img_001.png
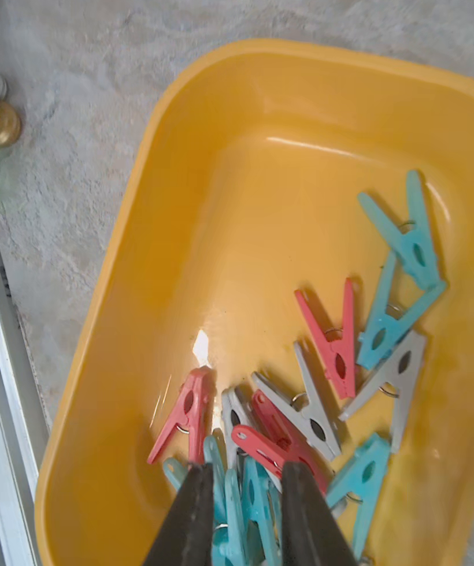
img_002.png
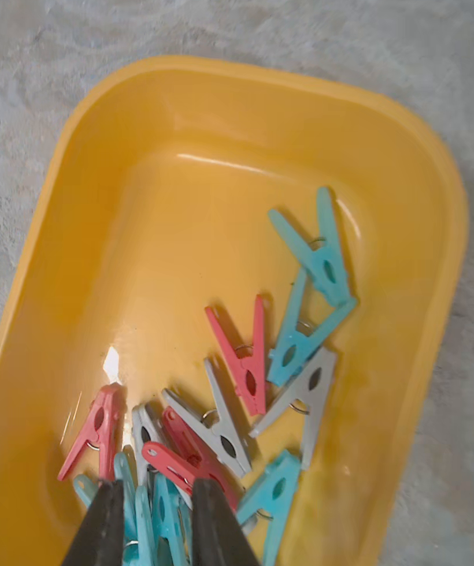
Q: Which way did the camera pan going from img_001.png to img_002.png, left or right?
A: right
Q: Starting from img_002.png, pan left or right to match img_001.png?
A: left
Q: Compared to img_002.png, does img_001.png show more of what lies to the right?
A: no
